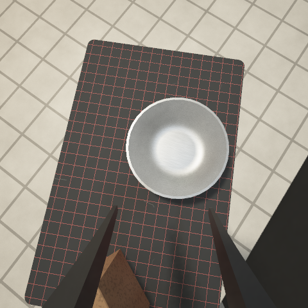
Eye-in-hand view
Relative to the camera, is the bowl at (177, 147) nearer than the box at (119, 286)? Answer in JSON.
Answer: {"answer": false}
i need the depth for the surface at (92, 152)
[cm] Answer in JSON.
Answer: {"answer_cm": 25.4}
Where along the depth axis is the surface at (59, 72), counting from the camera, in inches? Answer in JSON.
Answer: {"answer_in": 11.0}
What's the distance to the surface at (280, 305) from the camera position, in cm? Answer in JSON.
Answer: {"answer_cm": 47.3}
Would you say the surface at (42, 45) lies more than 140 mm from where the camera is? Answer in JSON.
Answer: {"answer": true}
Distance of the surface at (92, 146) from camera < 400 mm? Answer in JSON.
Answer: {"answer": true}
